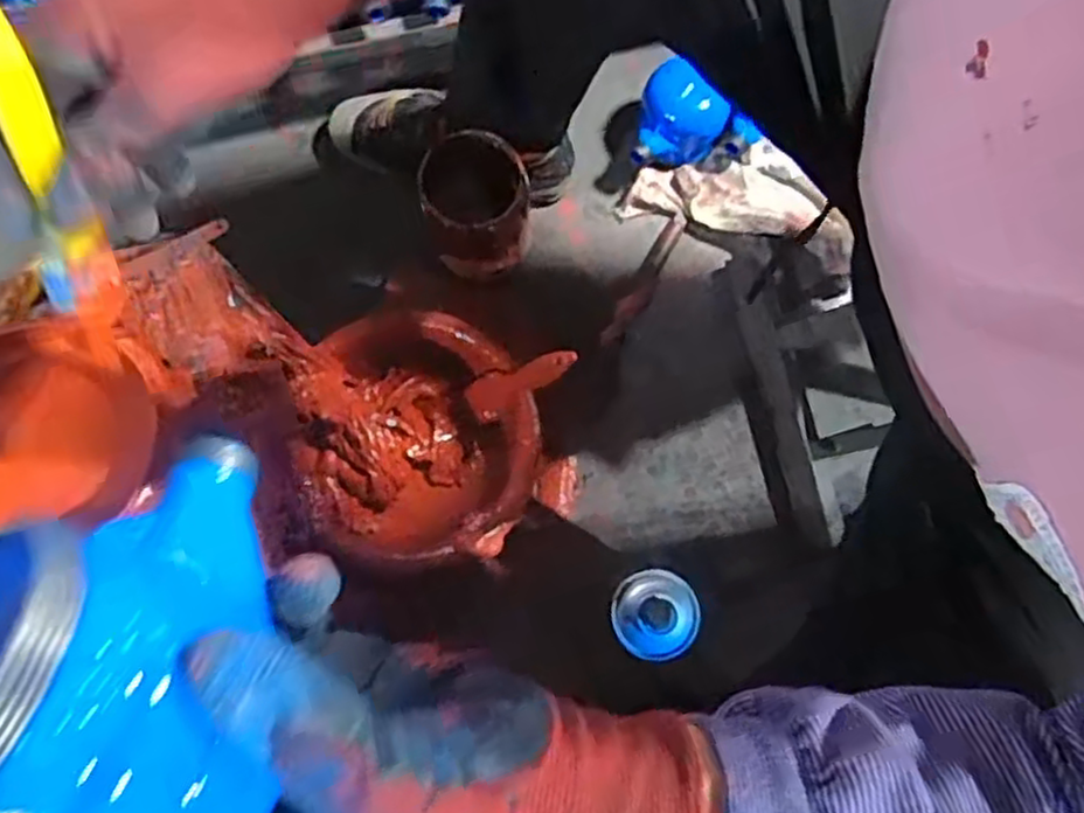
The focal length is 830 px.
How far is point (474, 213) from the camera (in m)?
0.720
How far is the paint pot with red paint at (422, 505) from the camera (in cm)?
74.3
